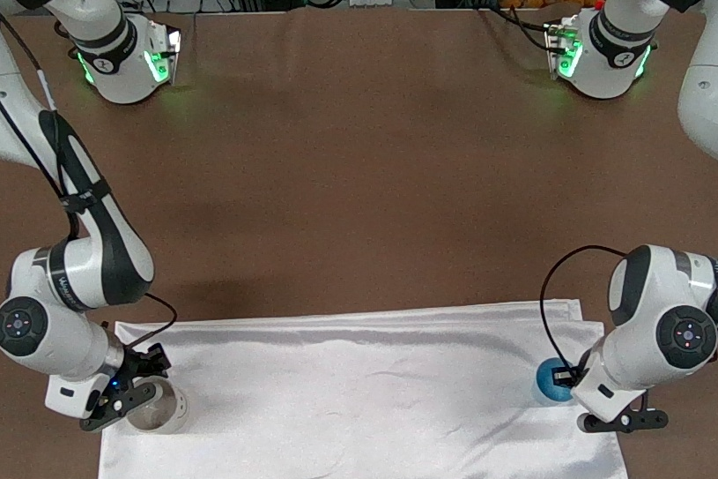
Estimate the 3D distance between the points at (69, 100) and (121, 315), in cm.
53.2
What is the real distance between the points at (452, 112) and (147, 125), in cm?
65.8
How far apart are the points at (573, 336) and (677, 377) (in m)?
0.402
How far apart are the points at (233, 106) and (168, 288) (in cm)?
43.1
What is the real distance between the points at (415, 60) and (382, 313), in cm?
58.8
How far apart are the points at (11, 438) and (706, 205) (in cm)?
138.9
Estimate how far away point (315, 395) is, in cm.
104.6
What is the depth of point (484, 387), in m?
1.039
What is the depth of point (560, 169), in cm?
119.4
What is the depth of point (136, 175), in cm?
122.3
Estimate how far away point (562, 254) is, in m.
1.132
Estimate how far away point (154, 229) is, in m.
1.181
